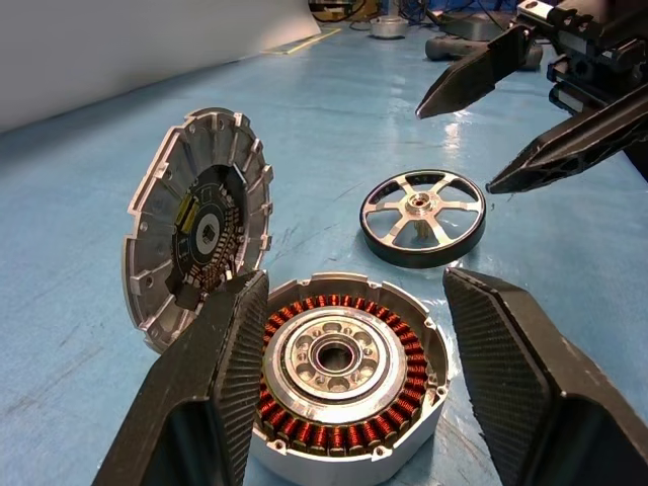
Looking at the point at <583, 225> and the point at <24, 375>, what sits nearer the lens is the point at <24, 375>.
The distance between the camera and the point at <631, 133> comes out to 0.155 m.
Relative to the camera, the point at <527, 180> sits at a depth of 0.170 m.
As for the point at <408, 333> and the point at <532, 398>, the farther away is the point at <408, 333>.
